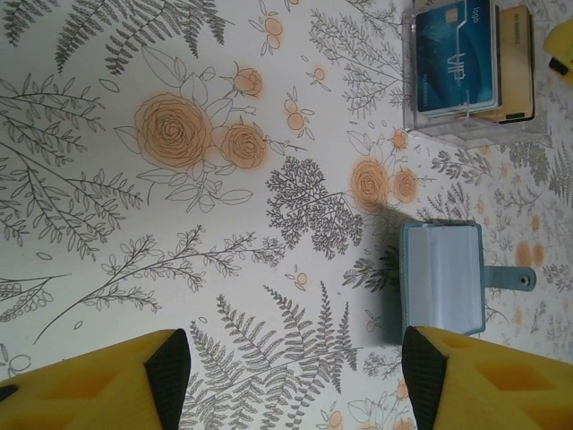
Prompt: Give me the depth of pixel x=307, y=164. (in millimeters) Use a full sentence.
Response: From the lens, pixel x=307, y=164 is about 232mm away.

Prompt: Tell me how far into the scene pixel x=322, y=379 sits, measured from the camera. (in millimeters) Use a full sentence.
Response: The distance between the lens and pixel x=322, y=379 is 229mm.

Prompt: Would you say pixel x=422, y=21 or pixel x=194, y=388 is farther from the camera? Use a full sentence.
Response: For pixel x=422, y=21 versus pixel x=194, y=388, the deeper object is pixel x=422, y=21.

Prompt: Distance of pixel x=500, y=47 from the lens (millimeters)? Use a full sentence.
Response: The z-distance from the camera to pixel x=500, y=47 is 262mm.

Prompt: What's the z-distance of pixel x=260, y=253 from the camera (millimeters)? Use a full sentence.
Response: The photo places pixel x=260, y=253 at a depth of 208mm.

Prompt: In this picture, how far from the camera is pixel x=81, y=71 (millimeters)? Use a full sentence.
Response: From the lens, pixel x=81, y=71 is about 161mm away.

